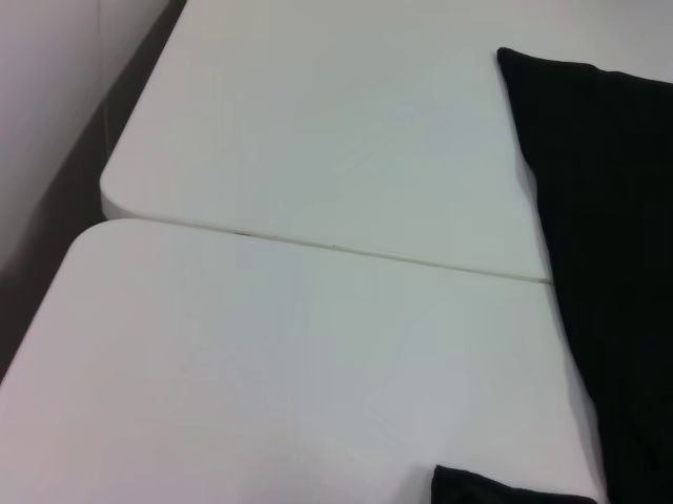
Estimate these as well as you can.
Taking depth into account, what's the distance between the spot at (151, 213) and the spot at (394, 288)? (Unit: centimeters) Digits only. Answer: 13.1
Taking depth into account, what's the distance between the spot at (186, 245) and the spot at (538, 105)? (Unit: centimeters) Digits only. Answer: 30.4
Taking depth into account, what's the distance between the spot at (636, 123) and the spot at (446, 366)? (Unit: centimeters) Digits only. Answer: 31.1
Is the spot at (538, 105) in excess of 80 cm from the lens? (Y/N) Answer: N
Say whether the spot at (636, 123) sits closer to the lens than the spot at (446, 366) does. (Y/N) Answer: N
The spot at (186, 245) — depth? (Unit: centimeters) Digits only. Answer: 32.5
What's the distance to the spot at (394, 288) from the camera position? (Unit: centimeters) Digits only. Answer: 33.2
